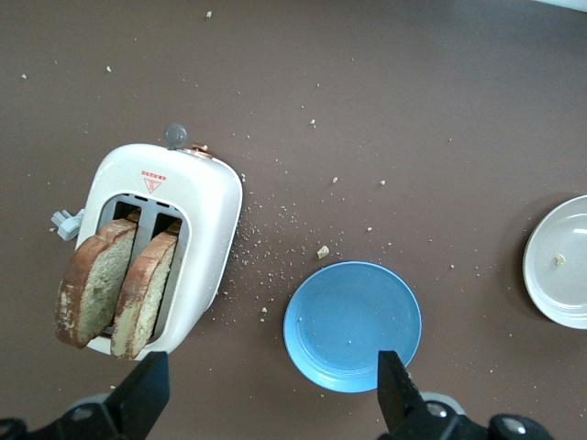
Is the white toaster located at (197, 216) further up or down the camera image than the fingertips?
up

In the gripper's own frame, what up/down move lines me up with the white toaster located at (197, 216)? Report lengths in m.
up by 0.053 m

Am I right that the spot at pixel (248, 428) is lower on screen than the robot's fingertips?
yes

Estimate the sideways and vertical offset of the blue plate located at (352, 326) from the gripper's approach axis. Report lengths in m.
right by 0.092 m and down by 0.121 m

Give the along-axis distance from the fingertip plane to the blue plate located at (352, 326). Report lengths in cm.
35.2 cm

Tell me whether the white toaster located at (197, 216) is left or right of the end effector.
left

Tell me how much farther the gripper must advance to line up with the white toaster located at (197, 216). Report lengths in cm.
18.7 cm

